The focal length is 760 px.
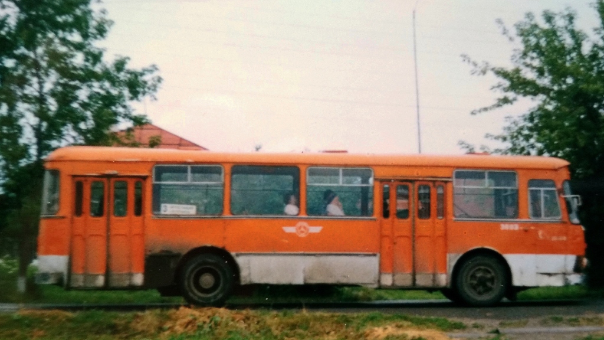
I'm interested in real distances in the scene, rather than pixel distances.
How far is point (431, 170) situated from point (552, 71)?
7.57m

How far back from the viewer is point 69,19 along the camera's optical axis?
787 inches

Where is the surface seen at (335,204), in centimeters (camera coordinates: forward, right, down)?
(1524, 68, 69)

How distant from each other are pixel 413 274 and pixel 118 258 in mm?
5779

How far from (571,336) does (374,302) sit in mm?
7069

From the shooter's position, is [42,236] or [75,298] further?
[75,298]

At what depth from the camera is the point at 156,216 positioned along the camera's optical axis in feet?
48.5

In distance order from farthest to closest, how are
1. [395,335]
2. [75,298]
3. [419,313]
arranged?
1. [75,298]
2. [419,313]
3. [395,335]

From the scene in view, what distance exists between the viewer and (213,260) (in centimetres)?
1495

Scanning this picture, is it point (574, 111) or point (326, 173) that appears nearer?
point (326, 173)

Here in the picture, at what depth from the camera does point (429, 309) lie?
1515 cm

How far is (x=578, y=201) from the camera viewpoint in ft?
52.4

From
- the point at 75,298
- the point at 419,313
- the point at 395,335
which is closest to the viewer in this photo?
the point at 395,335

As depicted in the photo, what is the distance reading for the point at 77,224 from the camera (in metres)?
14.6

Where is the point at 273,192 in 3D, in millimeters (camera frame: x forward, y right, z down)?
(15125, -567, 438)

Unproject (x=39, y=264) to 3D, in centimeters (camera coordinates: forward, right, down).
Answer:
(1445, -497, 179)

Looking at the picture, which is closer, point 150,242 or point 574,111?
point 150,242

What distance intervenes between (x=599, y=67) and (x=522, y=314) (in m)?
9.63

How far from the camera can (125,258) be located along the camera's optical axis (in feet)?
48.0

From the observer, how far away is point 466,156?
51.5ft

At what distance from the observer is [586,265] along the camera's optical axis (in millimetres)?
20422

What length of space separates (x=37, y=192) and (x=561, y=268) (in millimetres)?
12113

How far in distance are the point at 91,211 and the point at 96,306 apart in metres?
2.42
